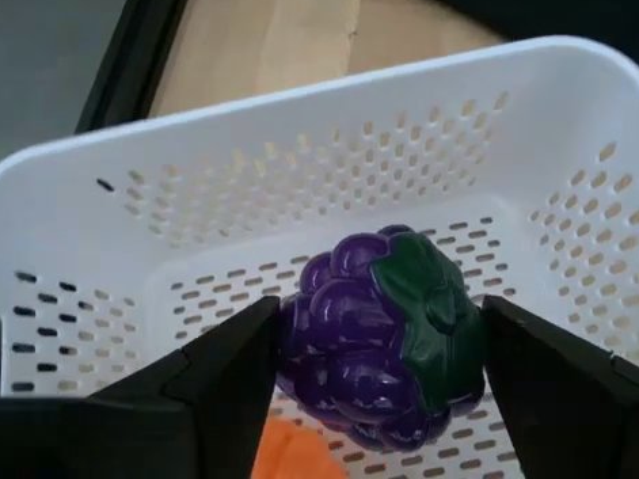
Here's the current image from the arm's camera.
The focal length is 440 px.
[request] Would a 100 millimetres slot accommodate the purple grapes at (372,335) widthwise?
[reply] Yep
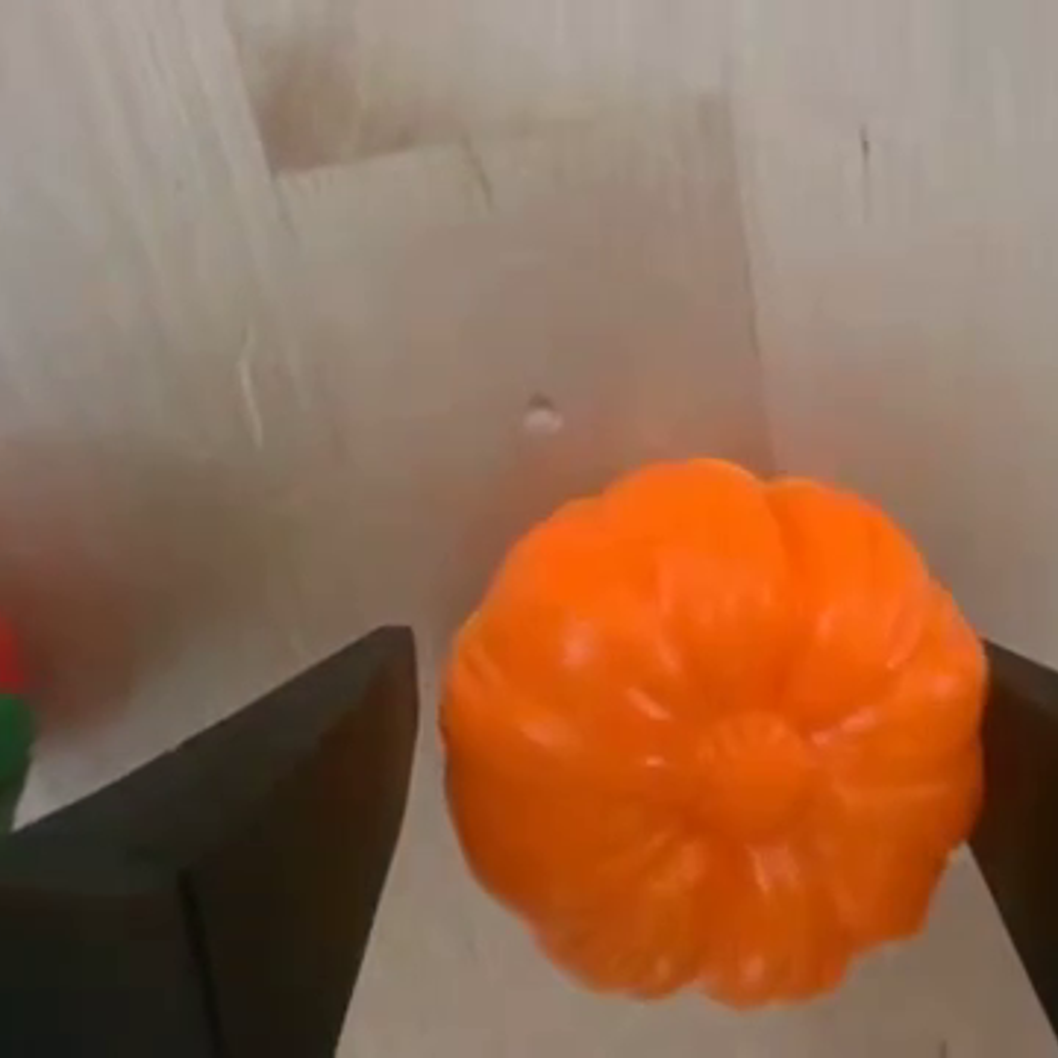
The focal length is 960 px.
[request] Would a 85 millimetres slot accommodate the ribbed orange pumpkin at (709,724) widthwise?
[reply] Yep
